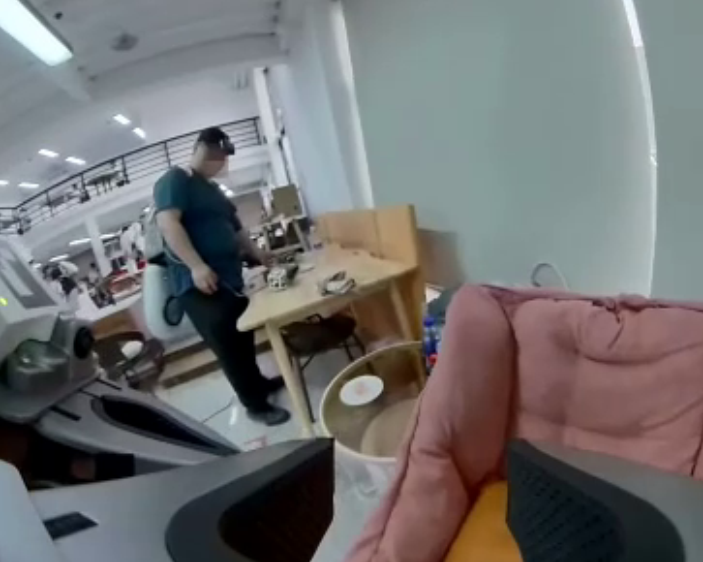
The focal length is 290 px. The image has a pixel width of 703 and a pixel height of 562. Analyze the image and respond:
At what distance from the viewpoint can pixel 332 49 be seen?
179.3 cm

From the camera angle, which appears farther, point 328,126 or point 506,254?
point 328,126

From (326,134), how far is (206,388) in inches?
83.60

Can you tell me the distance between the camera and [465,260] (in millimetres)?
1328

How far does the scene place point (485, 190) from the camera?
107.0 cm

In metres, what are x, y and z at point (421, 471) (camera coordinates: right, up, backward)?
(0.105, -0.324, -0.429)

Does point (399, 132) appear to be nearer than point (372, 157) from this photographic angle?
Yes

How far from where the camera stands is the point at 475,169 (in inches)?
42.73

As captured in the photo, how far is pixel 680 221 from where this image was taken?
16.24 inches

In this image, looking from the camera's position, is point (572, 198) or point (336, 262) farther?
point (336, 262)

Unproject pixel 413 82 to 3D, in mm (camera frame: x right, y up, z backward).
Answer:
(260, 979, -1274)

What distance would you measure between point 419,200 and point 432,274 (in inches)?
16.72

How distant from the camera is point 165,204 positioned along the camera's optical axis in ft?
4.38

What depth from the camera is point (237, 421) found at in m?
1.78

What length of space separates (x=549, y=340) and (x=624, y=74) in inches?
28.15

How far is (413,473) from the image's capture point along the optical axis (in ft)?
1.41

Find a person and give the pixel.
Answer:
[206, 285]

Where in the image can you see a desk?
(314,278)

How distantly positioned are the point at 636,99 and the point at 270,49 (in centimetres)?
315.6
